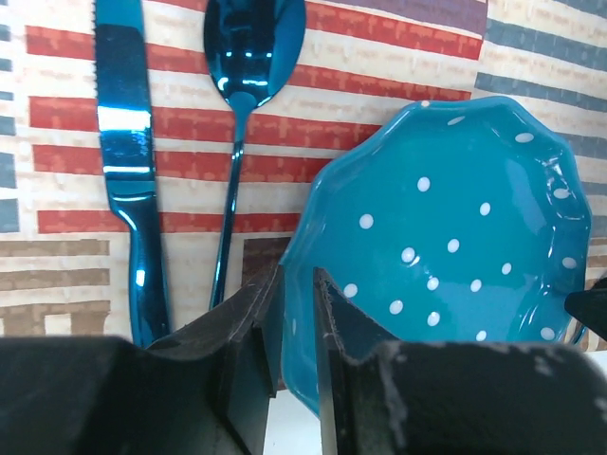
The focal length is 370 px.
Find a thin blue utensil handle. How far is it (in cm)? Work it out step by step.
Location: (148, 300)
Endpoints: (129, 272), (164, 267)
Size in the image = sqrt((164 - 129)**2 + (272 - 267)**2) = 35 px
Real size ~ 1.5 cm
Depth = focal length * real size / size in the image = 370 * 1.5 / 35 = 15.9 cm
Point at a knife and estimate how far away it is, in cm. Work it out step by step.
Location: (120, 65)
Endpoints: (104, 175), (154, 170)
Size in the image = sqrt((154 - 104)**2 + (175 - 170)**2) = 50 px
Real size ~ 1.9 cm
Depth = focal length * real size / size in the image = 370 * 1.9 / 50 = 14.1 cm
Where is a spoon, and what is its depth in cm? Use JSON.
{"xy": [253, 37], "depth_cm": 14.0}
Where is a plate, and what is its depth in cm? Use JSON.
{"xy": [450, 225], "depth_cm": 20.6}
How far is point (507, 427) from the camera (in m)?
0.029
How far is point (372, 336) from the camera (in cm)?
7.9
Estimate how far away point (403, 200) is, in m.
0.192
